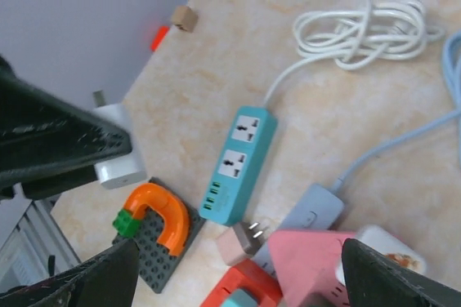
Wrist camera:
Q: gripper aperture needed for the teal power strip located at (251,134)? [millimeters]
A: 56 mm
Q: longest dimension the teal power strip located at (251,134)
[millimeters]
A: 157 mm
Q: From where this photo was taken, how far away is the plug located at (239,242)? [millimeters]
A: 429 mm
